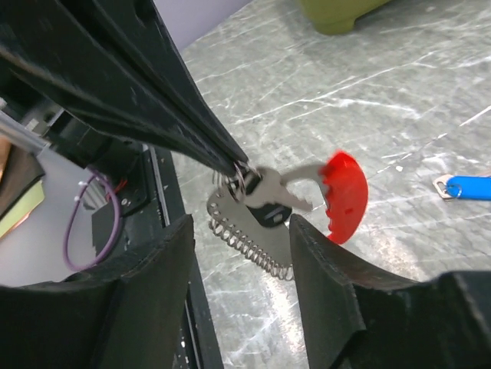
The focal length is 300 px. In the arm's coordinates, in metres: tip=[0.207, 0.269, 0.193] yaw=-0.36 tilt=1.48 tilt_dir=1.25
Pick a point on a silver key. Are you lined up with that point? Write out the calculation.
Silver key: at (270, 191)
Going straight down, the gripper lands at: (327, 300)
Gap right in the image ≈ 0.012 m, after correcting for the viewing angle (in raw pixels, the point is left of the landing spot)
Gap up in the image ≈ 0.019 m
Image right, in the arm's axes = (cos(yaw), sin(yaw)) = (cos(-0.36), sin(-0.36)) = (0.936, -0.352)
Image up, in the arm's axes = (-sin(yaw), cos(yaw)) = (0.352, 0.936)
Move = gap right × image right + gap up × image up = 0.012 × (0.936, -0.352) + 0.019 × (0.352, 0.936) = (0.018, 0.014) m
Goal = tip + move = (0.207, 0.269) + (0.018, 0.014) = (0.225, 0.283) m
Length of the move = √(0.018² + 0.014²) = 0.023 m
Lined up (within 0.02 m)? 0.023 ≥ 0.02, so no
